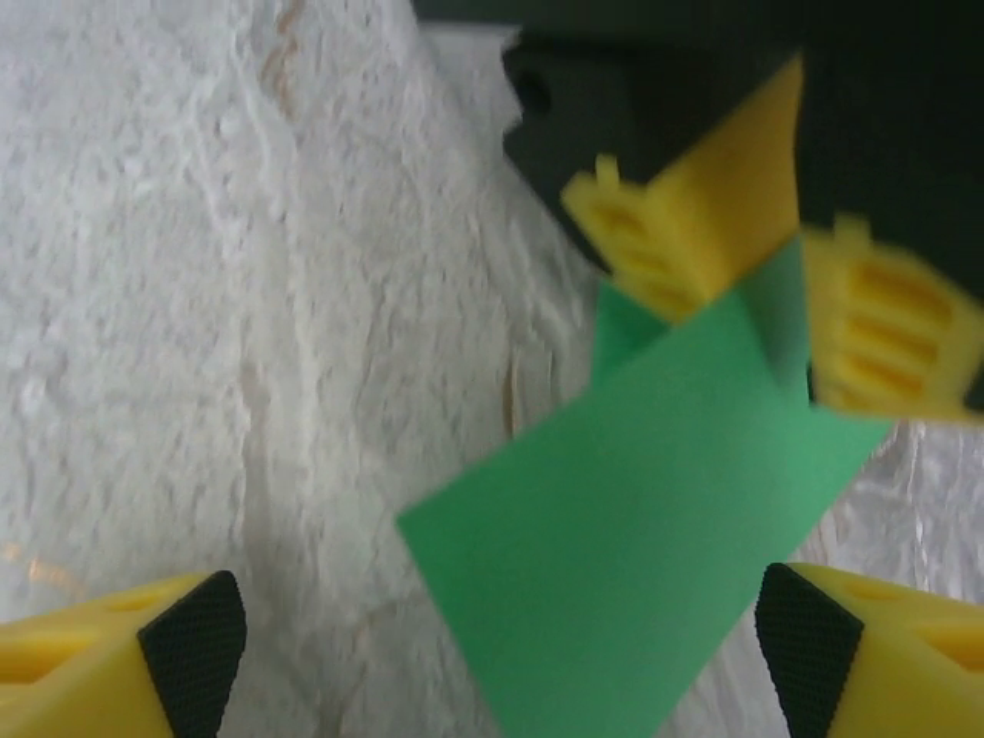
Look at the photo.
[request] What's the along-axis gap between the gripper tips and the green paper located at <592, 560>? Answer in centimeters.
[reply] 1.2 cm
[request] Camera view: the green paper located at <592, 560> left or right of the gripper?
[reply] right
